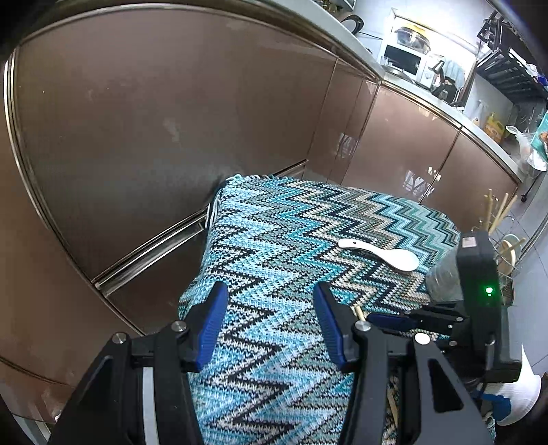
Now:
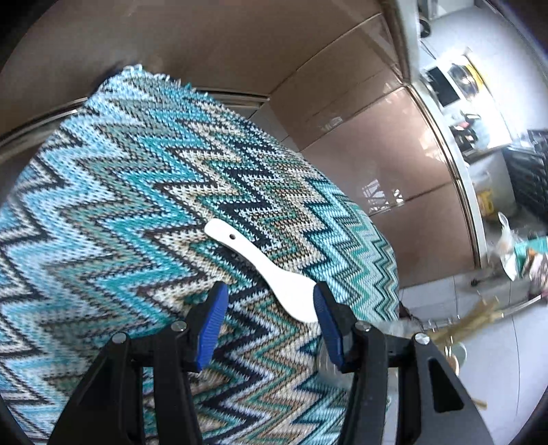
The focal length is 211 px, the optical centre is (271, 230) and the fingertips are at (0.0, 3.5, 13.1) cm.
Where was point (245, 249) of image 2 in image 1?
[364, 246]
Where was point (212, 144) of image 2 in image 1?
[313, 204]
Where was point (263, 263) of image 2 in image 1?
[376, 250]
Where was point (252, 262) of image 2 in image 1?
[370, 251]
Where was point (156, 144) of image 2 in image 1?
[288, 215]
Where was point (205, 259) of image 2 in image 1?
[348, 259]
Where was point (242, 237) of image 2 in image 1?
[359, 241]
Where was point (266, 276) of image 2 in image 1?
[380, 255]
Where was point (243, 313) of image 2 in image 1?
[379, 278]
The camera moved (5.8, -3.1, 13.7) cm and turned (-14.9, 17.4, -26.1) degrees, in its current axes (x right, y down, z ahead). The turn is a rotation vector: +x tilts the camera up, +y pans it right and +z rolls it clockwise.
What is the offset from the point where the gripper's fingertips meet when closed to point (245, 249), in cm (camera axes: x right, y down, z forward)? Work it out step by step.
Same point in image 1: (364, 246)
Lens distortion: too large to triangulate
Depth by eye ≈ 16.4 cm
Right of the camera = (x - centre x) × depth / focal length = (245 - 271) × 16.4 / 211 = -2.0 cm
Down from the camera = (y - centre y) × depth / focal length = (249 - 230) × 16.4 / 211 = 1.5 cm
Offset = (right, down, depth) - fingertips = (-2.0, 1.5, 16.4) - (0.0, 3.5, 13.1) = (-2.0, -2.0, 3.3) cm
Between the fingers? no
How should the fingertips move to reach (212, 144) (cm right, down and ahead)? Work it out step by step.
Same point in image 1: (313, 204)
Lens distortion: too large to triangulate
Depth by eye ≈ 18.5 cm
Right of the camera ≈ -5.6 cm
Down from the camera ≈ -8.3 cm
Offset = (right, down, depth) - fingertips = (-5.6, -8.3, 18.5) - (0.0, 3.5, 13.1) = (-5.6, -11.8, 5.4) cm
Between the fingers? no
